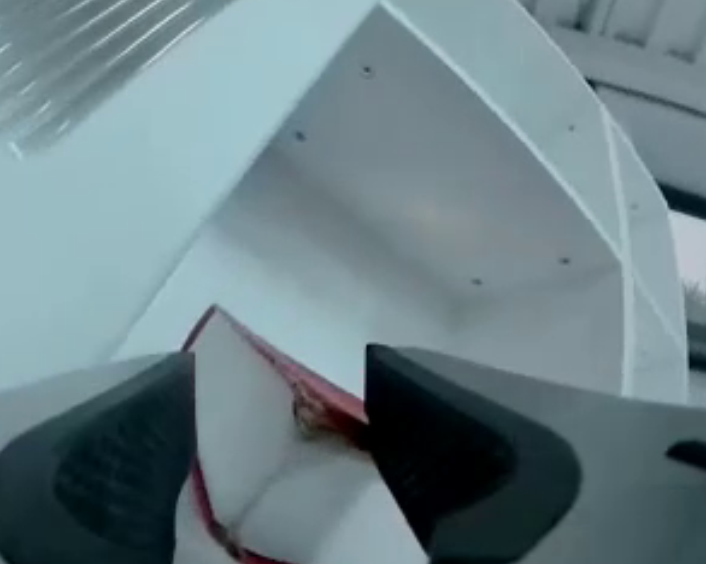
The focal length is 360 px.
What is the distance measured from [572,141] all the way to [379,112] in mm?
433

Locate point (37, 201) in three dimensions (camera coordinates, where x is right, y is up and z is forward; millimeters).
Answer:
(-102, 20, 90)

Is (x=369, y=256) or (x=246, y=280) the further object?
(x=369, y=256)

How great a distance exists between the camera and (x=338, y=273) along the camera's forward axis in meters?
0.487

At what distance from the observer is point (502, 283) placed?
52.9 centimetres

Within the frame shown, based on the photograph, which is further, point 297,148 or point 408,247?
point 408,247

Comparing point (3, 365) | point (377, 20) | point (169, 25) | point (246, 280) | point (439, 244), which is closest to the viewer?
point (3, 365)

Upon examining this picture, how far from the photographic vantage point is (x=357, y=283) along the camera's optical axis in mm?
501

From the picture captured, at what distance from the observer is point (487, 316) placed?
55.1 cm

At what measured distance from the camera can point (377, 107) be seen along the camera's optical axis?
0.336 m

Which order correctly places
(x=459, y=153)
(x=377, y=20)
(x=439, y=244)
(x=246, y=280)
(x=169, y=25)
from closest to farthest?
(x=169, y=25)
(x=377, y=20)
(x=459, y=153)
(x=246, y=280)
(x=439, y=244)

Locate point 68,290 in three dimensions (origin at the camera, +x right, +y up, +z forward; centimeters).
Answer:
(-8.8, -0.8, 9.5)

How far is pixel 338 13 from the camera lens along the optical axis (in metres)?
0.184

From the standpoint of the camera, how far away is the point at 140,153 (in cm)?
11.2

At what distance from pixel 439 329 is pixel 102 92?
1.755ft

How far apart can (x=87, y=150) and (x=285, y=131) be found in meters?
0.337

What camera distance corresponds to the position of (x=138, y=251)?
10.9 cm

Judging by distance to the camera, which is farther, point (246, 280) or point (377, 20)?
point (246, 280)

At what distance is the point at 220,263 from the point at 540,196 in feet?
1.175

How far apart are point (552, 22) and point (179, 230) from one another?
1949mm

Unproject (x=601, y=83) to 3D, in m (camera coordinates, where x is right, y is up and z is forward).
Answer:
(1.118, 0.770, 1.316)

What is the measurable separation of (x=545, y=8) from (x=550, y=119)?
1.248 m

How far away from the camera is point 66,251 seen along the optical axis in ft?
0.314
